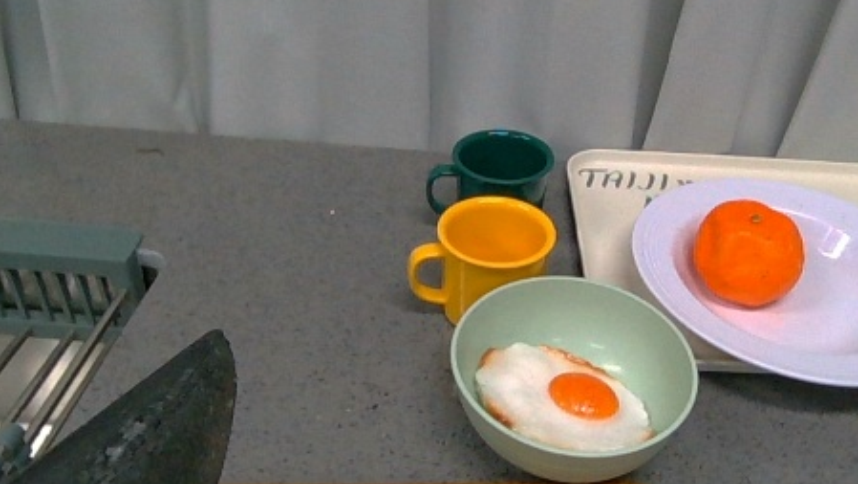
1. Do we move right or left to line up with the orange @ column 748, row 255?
Right
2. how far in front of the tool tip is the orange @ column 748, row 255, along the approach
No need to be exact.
About 14 inches
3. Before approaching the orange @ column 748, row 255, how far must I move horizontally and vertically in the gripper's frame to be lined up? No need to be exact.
7 inches right, then 8 inches down
